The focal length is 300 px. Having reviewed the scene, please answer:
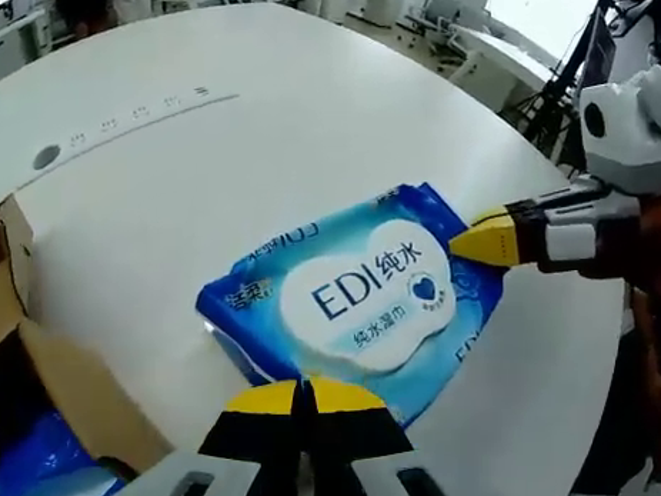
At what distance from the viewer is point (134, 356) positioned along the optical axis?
0.497 ft

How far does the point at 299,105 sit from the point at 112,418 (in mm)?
360

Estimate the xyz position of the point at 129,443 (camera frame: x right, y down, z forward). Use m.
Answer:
(-0.081, 0.082, 0.084)

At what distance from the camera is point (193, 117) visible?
0.290 meters

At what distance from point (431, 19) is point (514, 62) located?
104.06 inches

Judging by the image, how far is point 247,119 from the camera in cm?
30.4

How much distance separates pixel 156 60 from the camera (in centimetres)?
37.1

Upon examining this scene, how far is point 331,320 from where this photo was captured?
0.145 meters

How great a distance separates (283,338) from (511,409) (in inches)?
7.67

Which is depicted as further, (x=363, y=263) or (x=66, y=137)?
(x=66, y=137)

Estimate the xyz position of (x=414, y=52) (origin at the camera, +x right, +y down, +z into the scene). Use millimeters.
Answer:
(1066, -2346, 3000)

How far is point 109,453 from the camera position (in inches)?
2.49

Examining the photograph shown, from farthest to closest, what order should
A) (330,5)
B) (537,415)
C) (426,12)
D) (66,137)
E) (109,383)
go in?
1. (426,12)
2. (330,5)
3. (66,137)
4. (537,415)
5. (109,383)

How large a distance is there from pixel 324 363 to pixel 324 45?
0.593m

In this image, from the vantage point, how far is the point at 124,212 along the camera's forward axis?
0.206 m

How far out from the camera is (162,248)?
0.197 m

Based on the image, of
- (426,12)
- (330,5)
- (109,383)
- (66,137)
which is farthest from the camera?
(426,12)

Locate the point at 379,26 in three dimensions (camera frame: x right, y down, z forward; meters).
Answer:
(0.779, -3.208, 3.504)

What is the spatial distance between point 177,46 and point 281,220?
0.464 meters

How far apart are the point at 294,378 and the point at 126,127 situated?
1.048ft

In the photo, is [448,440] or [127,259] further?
[127,259]

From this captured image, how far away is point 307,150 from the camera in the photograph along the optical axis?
292 millimetres

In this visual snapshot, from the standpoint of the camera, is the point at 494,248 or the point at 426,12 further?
the point at 426,12
